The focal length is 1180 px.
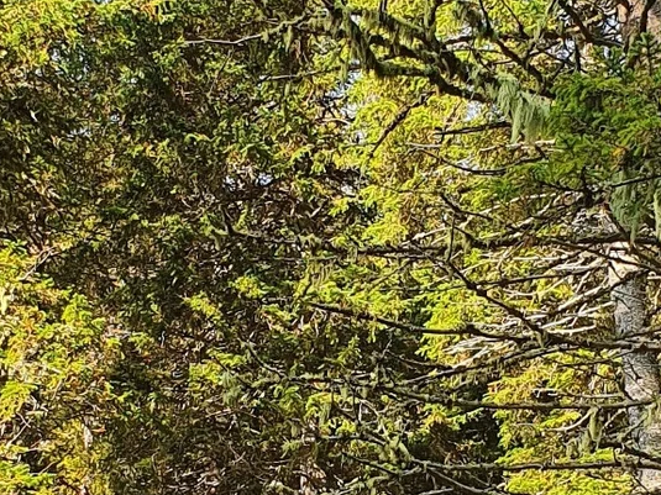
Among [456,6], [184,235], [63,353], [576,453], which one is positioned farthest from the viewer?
[184,235]

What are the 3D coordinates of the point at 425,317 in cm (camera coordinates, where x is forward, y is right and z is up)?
(1248, 100, -75)

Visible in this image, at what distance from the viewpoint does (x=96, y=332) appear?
38.4ft

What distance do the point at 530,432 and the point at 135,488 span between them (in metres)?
5.28

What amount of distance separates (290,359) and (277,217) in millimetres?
2402

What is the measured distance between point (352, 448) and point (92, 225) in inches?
240

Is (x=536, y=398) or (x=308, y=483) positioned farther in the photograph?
(x=308, y=483)

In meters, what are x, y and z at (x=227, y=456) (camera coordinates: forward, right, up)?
(13.75, -1.21, -2.46)

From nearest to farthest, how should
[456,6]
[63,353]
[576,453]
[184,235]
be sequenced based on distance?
[456,6], [576,453], [63,353], [184,235]

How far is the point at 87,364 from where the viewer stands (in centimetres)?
1174

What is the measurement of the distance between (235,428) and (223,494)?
849 millimetres

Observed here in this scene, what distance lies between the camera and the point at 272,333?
41.7ft

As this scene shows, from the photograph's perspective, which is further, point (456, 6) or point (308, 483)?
point (308, 483)

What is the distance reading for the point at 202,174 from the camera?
13.8 metres

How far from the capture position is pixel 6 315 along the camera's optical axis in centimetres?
1124

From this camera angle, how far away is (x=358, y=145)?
1049cm

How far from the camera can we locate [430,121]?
911 cm

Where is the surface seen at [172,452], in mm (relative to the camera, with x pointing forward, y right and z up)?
(12998, -1764, -2288)

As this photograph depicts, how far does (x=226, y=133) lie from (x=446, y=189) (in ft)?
18.4

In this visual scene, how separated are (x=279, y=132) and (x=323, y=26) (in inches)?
365

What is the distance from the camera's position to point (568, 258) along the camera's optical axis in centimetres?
787

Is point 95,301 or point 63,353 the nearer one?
point 63,353

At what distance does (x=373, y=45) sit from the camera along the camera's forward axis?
414 cm
